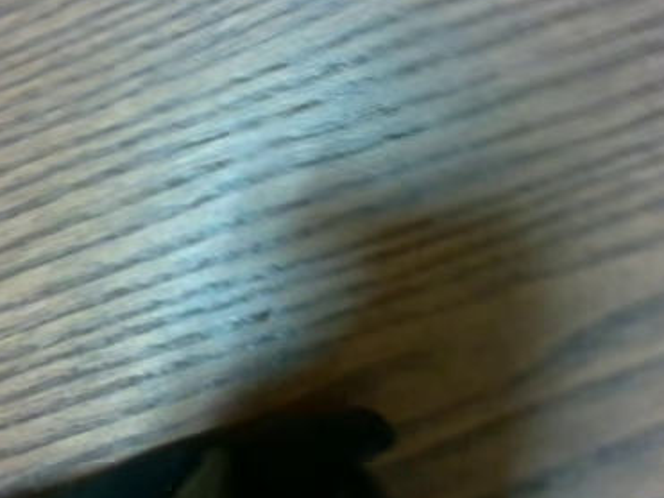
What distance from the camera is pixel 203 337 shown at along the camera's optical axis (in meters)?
0.100

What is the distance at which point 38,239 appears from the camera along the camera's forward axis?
10.0 centimetres

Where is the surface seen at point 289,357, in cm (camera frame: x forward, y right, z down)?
(9.9, -0.8, 1.9)

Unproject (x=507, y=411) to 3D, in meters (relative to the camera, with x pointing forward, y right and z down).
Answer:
(0.098, 0.029, 0.027)

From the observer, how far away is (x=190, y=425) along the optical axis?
10.0 cm

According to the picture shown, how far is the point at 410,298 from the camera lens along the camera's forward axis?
0.323ft

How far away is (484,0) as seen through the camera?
9.7 cm

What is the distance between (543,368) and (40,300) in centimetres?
8.8

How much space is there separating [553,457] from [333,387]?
0.038 metres

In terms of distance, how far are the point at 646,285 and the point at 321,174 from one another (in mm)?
55

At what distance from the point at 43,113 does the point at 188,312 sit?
44 mm

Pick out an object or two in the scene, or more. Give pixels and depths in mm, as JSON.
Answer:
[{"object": "cloth", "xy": [287, 457], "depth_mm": 97}]

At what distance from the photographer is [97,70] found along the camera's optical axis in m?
0.100

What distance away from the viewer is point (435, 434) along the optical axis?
0.323 feet

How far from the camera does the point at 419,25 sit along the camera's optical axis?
0.321ft
